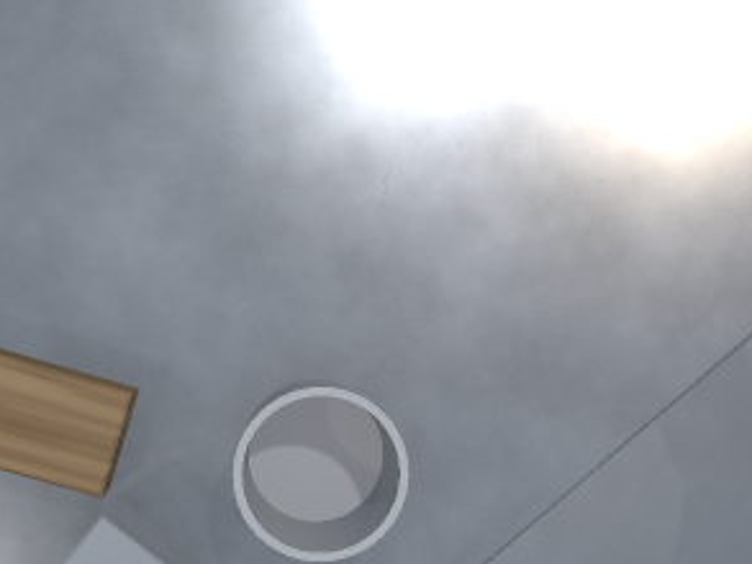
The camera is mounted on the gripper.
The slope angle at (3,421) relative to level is 0°.
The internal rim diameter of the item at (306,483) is 2.2 inches.
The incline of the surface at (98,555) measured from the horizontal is 0°.
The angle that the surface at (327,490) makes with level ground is 0°.
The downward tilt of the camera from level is 85°.
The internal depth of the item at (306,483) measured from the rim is 2.1 inches.
